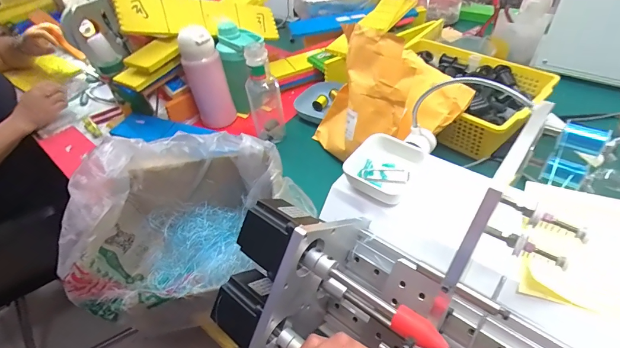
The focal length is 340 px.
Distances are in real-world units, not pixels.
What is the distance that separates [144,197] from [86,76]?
72.7 cm

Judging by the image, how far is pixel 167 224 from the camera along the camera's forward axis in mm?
508

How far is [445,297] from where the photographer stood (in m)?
0.27

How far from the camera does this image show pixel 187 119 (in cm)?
78.3

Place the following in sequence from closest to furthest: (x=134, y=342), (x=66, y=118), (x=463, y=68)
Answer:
(x=463, y=68)
(x=66, y=118)
(x=134, y=342)

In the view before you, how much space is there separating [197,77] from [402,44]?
1.370 ft

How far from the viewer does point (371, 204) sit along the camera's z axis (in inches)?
15.73

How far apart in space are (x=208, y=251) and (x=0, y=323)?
125.2cm

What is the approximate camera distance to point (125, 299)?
0.42m

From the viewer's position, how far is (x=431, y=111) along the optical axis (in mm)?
567

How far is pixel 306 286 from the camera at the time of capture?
328 millimetres

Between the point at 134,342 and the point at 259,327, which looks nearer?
the point at 259,327

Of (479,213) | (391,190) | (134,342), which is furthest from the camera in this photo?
(134,342)

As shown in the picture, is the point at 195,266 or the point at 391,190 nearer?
the point at 391,190

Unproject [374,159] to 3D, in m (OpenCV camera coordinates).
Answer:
(0.081, -0.018, 0.424)

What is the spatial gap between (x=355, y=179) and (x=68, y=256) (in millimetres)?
354

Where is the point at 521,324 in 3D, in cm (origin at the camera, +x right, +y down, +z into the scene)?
(19.0, 13.5, 30.5)

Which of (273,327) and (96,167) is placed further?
(96,167)

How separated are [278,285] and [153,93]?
69.4cm

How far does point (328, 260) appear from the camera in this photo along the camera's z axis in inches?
11.52

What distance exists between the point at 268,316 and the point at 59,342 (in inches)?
52.35

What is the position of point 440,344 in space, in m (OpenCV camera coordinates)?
(0.092, 0.121, 0.241)

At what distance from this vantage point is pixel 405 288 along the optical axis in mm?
326
